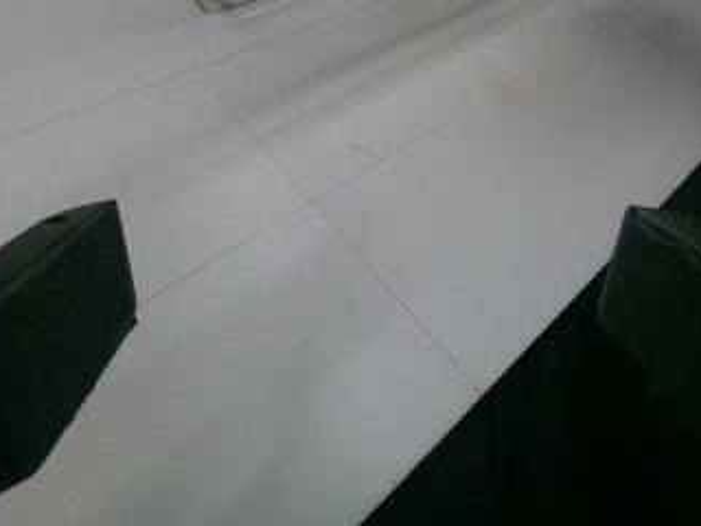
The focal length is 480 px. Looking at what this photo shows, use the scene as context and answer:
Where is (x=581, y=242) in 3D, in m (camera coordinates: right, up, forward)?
(0.116, 0.010, 0.243)

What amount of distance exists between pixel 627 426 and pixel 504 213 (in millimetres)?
107

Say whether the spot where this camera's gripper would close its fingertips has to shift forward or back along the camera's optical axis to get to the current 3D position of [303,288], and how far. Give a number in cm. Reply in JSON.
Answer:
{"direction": "forward", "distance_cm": 8.4}

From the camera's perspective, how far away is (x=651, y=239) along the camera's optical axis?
0.078m

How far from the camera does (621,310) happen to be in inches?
3.36

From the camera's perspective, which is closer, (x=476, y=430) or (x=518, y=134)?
(x=476, y=430)

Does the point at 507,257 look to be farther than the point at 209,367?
Yes

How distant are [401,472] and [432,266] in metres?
0.087

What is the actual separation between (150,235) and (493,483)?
0.161 m

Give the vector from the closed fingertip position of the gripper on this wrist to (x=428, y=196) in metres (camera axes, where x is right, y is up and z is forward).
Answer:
(0.036, 0.028, 0.123)

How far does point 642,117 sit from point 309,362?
270 mm

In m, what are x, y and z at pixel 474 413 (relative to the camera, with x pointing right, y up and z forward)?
(0.048, -0.059, 0.187)

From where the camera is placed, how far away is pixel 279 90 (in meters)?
0.237

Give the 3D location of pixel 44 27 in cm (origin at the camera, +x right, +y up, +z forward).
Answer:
(-14.4, 11.1, 21.8)

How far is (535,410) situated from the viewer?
0.195 metres

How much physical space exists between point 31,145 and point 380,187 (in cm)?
14.9

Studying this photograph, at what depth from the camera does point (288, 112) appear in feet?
0.760

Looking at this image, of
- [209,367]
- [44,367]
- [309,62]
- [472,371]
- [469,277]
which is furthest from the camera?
[309,62]

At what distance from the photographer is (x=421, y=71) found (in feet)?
0.888

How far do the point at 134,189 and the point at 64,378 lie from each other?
13.9cm

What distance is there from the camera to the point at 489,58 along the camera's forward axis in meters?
0.292

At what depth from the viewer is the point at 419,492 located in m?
0.168

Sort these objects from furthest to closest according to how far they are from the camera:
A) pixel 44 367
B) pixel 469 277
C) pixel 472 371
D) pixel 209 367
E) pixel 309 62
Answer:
pixel 309 62, pixel 469 277, pixel 472 371, pixel 209 367, pixel 44 367

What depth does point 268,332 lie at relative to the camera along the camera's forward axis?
179 millimetres

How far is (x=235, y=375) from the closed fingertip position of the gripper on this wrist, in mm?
87

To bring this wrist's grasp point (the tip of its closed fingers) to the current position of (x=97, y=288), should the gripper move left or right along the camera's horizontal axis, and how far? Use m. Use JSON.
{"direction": "left", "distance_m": 0.043}
